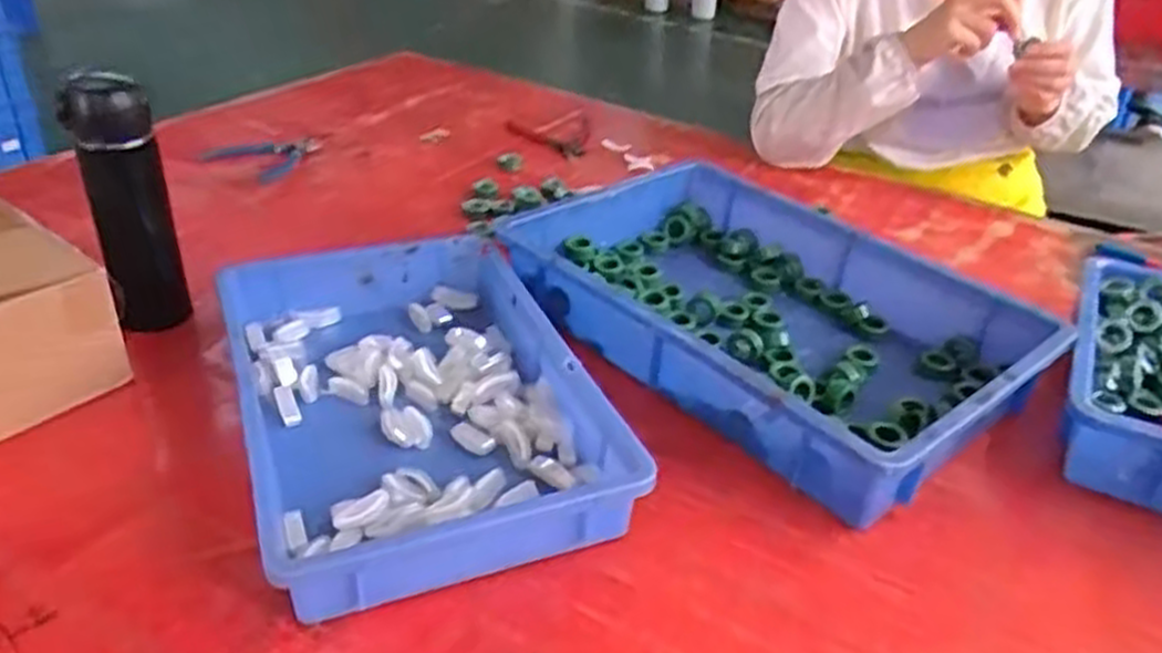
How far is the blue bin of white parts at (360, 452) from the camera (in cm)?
68.2
